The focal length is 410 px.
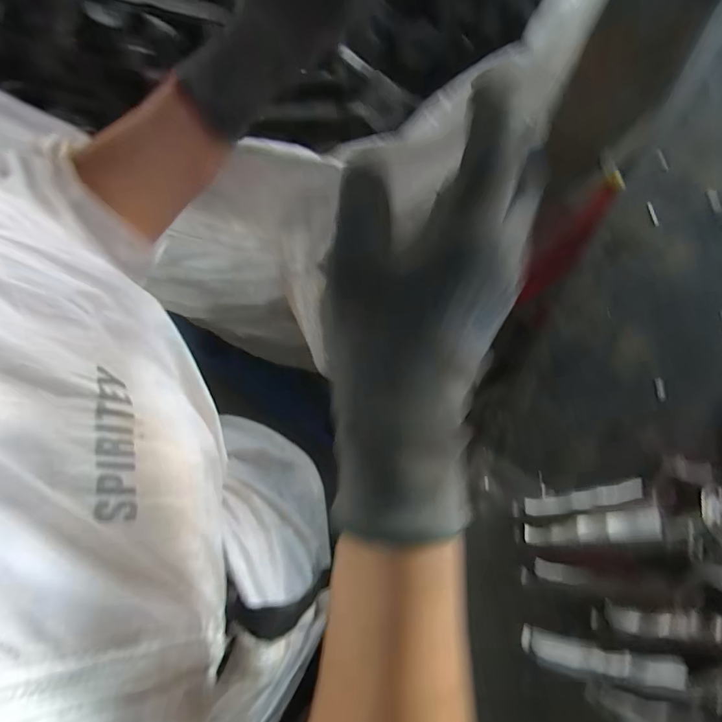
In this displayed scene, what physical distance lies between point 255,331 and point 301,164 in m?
0.499

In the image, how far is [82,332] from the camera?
208 mm

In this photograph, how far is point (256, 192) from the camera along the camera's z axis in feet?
1.256

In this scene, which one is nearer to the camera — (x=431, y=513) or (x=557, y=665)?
(x=431, y=513)

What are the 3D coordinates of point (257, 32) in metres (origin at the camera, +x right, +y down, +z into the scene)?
(-0.062, -0.196, 0.244)

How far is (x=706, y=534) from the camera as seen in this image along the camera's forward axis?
329 millimetres

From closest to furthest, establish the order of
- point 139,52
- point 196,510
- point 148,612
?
point 148,612 < point 196,510 < point 139,52

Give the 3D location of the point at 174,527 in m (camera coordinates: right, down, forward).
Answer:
(-0.093, 0.083, 0.204)

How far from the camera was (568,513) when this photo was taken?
360 mm

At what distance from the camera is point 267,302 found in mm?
630

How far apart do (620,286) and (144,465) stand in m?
0.480

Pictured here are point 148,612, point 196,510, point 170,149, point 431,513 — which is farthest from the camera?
point 170,149

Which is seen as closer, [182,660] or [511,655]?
[182,660]

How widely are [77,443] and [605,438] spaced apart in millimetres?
429

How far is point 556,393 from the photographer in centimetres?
41.4

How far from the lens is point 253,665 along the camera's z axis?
0.271 meters

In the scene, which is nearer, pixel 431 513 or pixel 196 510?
pixel 431 513

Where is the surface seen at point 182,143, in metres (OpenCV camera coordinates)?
(-0.120, -0.147, 0.276)

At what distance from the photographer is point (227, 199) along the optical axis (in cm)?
40.0

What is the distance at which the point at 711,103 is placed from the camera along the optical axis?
0.496 metres

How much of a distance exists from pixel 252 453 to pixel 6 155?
28.4 centimetres

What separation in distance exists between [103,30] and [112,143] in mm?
346

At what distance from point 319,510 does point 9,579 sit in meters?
0.334
